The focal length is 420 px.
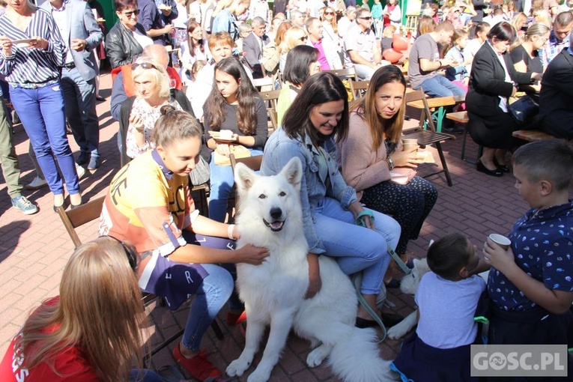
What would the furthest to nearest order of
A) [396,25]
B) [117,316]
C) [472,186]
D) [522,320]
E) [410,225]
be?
[396,25] → [472,186] → [410,225] → [522,320] → [117,316]

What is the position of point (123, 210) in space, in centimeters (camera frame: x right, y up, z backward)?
(-94, -11, -241)

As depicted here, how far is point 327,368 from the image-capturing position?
2.71m

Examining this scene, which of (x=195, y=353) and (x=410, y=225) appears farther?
(x=410, y=225)

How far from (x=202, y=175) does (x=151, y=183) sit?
1670 mm

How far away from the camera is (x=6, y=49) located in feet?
13.4

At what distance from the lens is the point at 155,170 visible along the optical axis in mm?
2436

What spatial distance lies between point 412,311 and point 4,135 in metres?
4.72

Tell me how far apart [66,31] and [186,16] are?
550cm

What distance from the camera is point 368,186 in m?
3.47

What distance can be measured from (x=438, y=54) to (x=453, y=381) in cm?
638

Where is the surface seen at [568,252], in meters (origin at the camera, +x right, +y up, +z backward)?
(1.32, -0.28, -1.94)

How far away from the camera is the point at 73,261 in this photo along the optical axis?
1573mm

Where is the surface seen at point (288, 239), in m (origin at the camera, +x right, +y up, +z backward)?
(0.01, -0.31, -2.67)

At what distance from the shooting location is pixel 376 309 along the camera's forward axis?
307 cm

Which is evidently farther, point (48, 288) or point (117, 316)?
point (48, 288)

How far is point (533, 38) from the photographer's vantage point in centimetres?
671

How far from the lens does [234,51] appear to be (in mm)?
7816

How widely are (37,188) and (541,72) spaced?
774 cm

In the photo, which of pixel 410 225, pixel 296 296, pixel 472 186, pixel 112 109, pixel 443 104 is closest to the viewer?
pixel 296 296

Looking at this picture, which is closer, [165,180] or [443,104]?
[165,180]

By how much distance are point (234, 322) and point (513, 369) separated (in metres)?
1.84

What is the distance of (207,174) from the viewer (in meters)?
4.05
